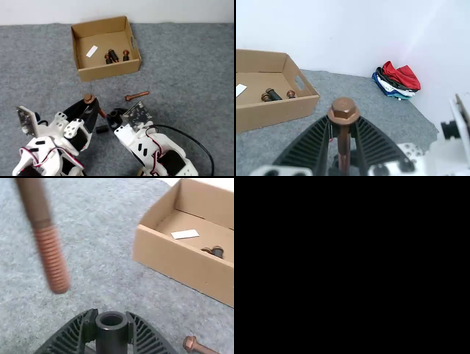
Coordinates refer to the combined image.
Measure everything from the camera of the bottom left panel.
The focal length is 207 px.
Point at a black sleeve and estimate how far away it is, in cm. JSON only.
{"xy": [110, 343], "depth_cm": 12.0}
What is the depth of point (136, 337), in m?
0.107
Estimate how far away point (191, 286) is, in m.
0.311
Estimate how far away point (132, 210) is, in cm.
42.6
